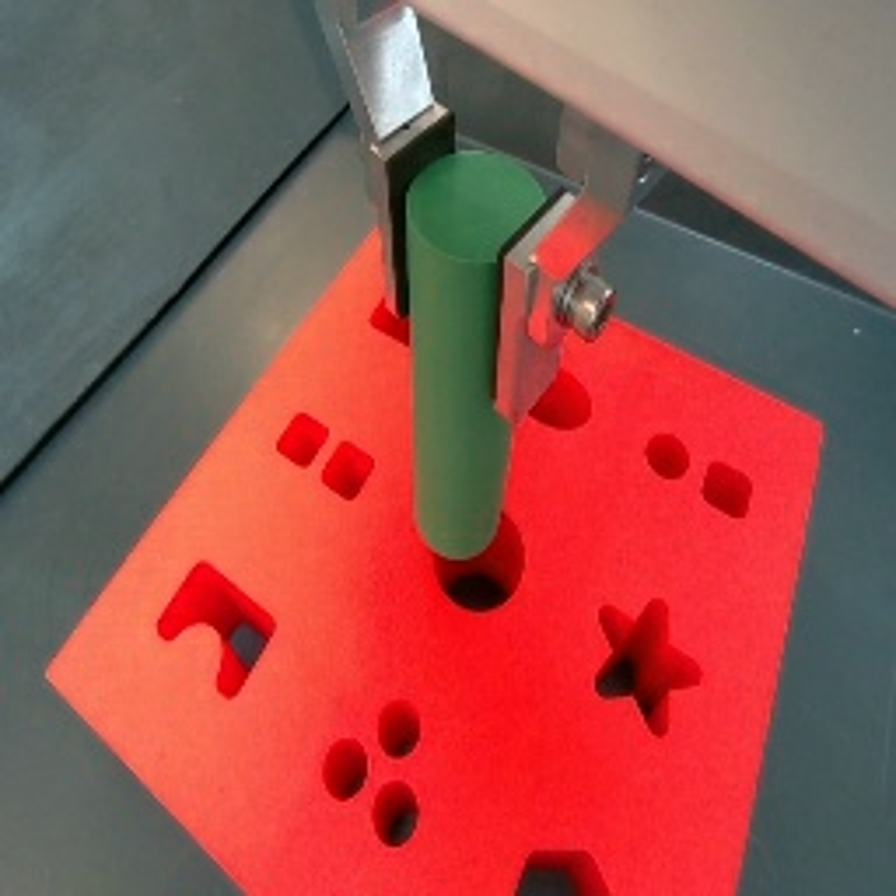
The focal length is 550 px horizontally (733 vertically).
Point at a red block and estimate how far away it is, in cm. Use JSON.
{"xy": [323, 701], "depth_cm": 18.9}
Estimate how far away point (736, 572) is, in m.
0.204
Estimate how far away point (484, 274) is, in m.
0.116
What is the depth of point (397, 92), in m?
0.122
